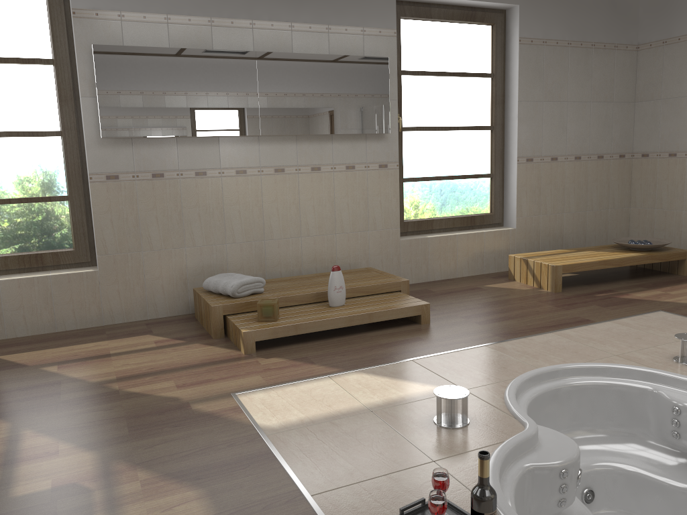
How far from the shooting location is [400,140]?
5.18 m

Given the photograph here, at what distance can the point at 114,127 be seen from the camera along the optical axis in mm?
3993

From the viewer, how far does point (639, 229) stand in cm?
617

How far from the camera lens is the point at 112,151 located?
408 cm

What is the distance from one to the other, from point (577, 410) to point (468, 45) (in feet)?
11.7

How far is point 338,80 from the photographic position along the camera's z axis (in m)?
4.61

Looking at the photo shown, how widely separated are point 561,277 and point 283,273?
87.0 inches

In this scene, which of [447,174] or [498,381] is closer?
[498,381]

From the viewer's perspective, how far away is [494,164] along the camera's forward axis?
18.5 ft

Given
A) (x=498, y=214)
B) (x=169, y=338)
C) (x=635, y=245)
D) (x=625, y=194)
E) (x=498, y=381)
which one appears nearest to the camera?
(x=498, y=381)

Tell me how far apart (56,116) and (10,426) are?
231cm

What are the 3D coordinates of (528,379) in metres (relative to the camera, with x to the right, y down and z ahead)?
(0.91, 0.60, 2.94)

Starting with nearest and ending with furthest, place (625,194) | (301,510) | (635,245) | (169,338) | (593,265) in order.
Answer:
(301,510), (169,338), (593,265), (635,245), (625,194)

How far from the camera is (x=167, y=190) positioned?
4.27 m

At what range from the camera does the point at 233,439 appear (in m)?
2.42

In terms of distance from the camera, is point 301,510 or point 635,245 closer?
point 301,510

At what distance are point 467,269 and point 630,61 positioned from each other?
2.75m

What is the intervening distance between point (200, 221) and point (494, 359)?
2.35m

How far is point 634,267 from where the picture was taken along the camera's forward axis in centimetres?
564

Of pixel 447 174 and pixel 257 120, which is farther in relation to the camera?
pixel 447 174

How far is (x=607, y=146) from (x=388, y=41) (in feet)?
8.70

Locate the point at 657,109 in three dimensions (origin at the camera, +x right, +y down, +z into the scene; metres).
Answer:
(3.09, -1.45, 5.84)

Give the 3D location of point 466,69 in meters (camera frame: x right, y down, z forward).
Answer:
(1.12, -1.71, 5.40)
